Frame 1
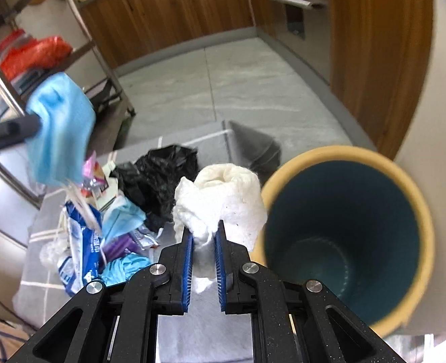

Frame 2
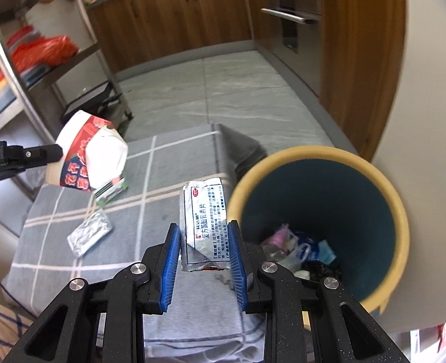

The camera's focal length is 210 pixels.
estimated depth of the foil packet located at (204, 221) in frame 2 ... 4.6 in
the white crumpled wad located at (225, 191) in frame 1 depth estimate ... 4.4 in
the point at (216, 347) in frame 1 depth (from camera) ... 7.0 in
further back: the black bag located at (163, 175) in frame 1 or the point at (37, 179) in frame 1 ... the black bag located at (163, 175) in frame 1
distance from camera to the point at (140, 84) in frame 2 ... 52.4 in
